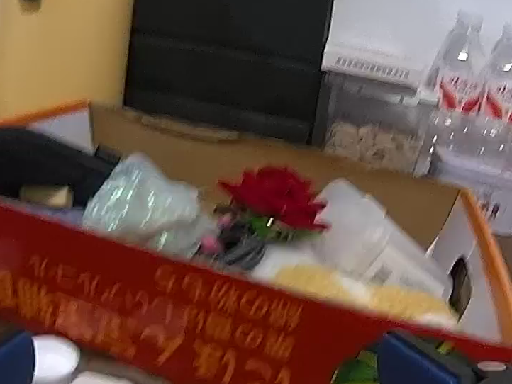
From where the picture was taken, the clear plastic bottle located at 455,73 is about 554 millimetres away.
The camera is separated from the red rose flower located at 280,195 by 265 millimetres.
